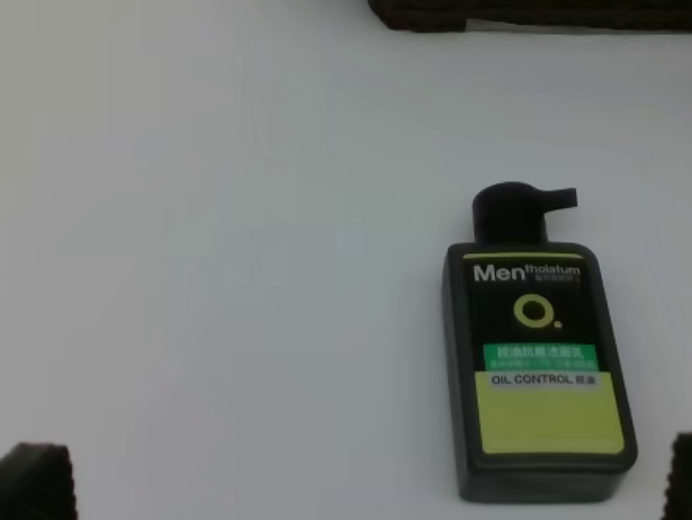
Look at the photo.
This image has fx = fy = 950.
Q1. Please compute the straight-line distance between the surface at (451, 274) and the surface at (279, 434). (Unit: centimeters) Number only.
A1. 10

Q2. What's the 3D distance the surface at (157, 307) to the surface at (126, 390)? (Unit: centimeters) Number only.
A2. 4

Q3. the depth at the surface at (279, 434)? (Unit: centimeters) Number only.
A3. 40

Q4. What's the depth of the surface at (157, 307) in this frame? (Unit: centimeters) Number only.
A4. 44

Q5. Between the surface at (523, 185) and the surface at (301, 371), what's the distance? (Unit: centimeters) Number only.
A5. 14

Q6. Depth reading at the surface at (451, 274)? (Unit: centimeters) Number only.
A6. 40

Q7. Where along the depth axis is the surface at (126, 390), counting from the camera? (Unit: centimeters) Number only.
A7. 41

